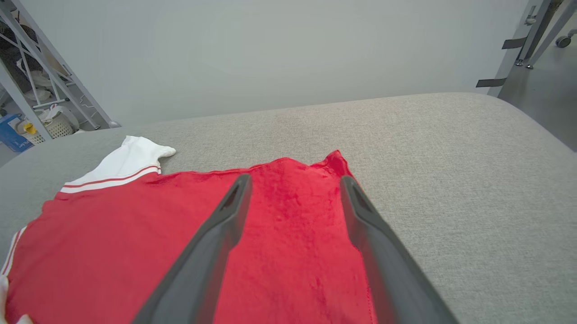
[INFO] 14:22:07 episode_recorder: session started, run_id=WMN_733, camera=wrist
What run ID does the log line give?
WMN_733
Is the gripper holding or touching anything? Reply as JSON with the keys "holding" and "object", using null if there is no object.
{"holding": false, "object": null}
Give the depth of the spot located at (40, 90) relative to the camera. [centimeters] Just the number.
163.1
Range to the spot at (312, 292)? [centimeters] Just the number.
17.7
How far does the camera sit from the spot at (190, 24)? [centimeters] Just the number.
48.1
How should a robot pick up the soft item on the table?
Pinch a raised fold or edge and lift gently
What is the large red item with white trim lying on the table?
A piece of fabric, likely a garment
